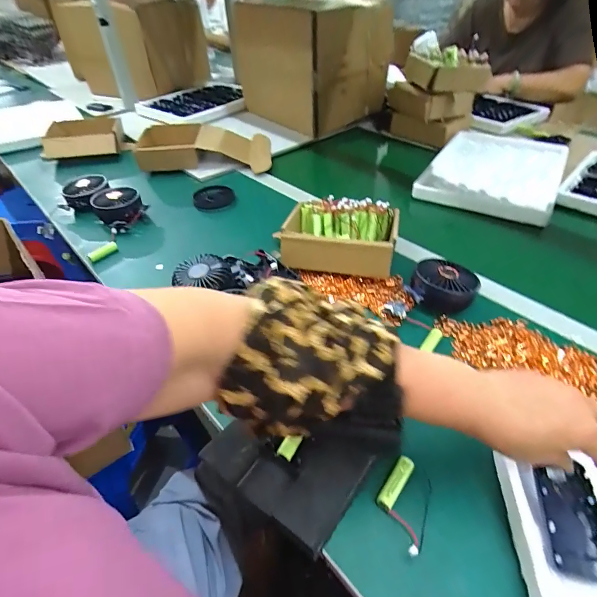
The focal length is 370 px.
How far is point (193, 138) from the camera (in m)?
0.891
